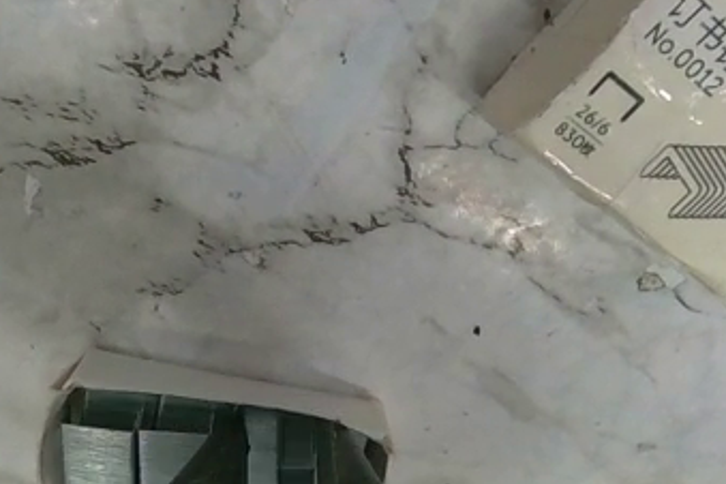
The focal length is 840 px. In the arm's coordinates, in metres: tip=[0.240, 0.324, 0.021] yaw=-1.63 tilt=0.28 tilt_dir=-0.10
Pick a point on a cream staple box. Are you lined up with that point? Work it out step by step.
Cream staple box: pixel (716, 114)
Spot straight below the gripper: (282, 438)
Error right in the image ≈ 0.058 m
Error up in the image ≈ 0.063 m
Image right, in the arm's axes = (cos(yaw), sin(yaw)) = (cos(-1.63), sin(-1.63)) = (-0.059, -0.998)
Image up, in the arm's axes = (-sin(yaw), cos(yaw)) = (0.998, -0.059)
Move = error right × image right + error up × image up = 0.058 × (-0.059, -0.998) + 0.063 × (0.998, -0.059) = (0.059, -0.062) m
Goal = tip + move = (0.240, 0.324) + (0.059, -0.062) = (0.299, 0.262) m
Length of the move = √(0.059² + (-0.062)²) = 0.086 m
Lined up (within 0.02 m)? 0.086 ≥ 0.02, so no
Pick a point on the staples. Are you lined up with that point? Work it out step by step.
Staples: pixel (296, 478)
Spot straight below the gripper: (282, 438)
Error right in the image ≈ 0.002 m
Error up in the image ≈ -0.007 m
Image right, in the arm's axes = (cos(yaw), sin(yaw)) = (cos(-1.63), sin(-1.63)) = (-0.059, -0.998)
Image up, in the arm's axes = (-sin(yaw), cos(yaw)) = (0.998, -0.059)
Move = error right × image right + error up × image up = 0.002 × (-0.059, -0.998) + (-0.007) × (0.998, -0.059) = (-0.007, -0.002) m
Goal = tip + move = (0.240, 0.324) + (-0.007, -0.002) = (0.233, 0.322) m
Length of the move = √((-0.007)² + (-0.002)²) = 0.007 m
Lined up (within 0.02 m)? 0.007 < 0.02, so yes
